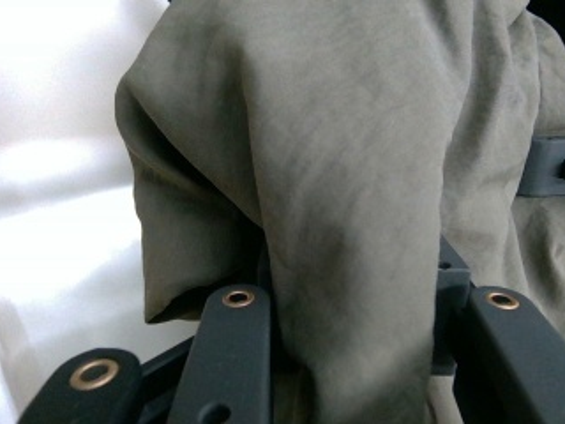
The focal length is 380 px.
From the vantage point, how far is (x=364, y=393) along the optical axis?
0.214ft

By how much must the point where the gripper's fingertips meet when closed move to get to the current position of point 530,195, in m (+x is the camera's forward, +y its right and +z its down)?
(0.034, 0.082, -0.014)

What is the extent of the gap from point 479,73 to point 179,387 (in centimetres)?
10.2

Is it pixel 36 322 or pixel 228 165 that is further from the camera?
pixel 36 322

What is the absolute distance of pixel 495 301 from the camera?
0.227 feet

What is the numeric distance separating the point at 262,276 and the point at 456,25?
0.071 metres

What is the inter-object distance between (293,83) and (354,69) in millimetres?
12

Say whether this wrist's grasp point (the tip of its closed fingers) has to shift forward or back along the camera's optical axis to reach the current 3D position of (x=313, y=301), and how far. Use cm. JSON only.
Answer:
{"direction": "back", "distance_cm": 4.4}

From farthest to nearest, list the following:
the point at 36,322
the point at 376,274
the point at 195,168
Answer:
1. the point at 36,322
2. the point at 195,168
3. the point at 376,274

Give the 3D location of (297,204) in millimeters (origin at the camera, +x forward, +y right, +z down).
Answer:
(69, 3, -1)

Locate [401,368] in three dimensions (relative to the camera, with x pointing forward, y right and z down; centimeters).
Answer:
(6.5, 2.1, 2.7)

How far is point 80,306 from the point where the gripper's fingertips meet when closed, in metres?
0.117

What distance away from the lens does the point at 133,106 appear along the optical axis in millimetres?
87

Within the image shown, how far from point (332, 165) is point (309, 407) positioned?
1.70 inches

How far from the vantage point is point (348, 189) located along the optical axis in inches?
2.63

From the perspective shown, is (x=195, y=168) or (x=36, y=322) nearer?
(x=195, y=168)

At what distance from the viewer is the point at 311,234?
0.069 m

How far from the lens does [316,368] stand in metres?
0.066

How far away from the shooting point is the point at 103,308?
16.7 cm

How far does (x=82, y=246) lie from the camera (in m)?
0.174

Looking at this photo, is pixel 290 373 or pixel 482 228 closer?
pixel 290 373

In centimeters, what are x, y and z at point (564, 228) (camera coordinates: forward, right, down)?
(15.4, 12.1, 0.7)

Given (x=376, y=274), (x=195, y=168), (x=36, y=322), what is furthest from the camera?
(x=36, y=322)

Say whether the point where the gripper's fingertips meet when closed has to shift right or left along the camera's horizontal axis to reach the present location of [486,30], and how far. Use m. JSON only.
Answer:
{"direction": "right", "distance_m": 0.035}

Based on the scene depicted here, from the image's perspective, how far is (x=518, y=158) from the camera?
114mm

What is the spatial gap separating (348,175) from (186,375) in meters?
0.041

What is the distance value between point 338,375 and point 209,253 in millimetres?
43
